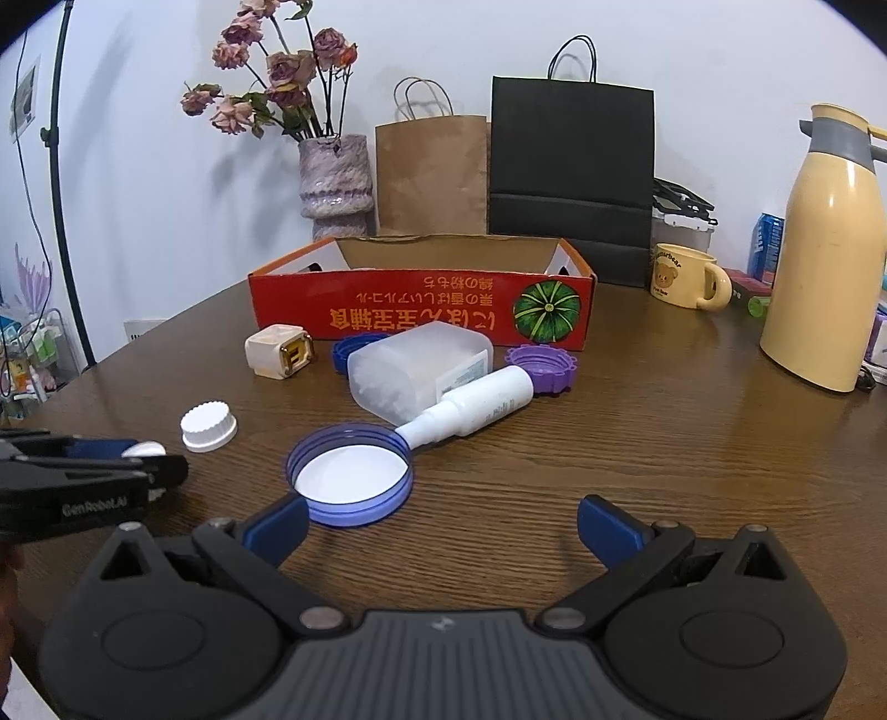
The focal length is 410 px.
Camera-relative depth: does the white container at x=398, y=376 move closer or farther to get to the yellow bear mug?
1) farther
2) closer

1)

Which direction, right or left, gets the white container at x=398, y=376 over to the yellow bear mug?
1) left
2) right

2)

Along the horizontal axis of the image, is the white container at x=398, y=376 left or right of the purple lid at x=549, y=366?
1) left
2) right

1)

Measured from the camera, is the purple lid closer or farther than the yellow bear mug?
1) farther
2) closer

2)

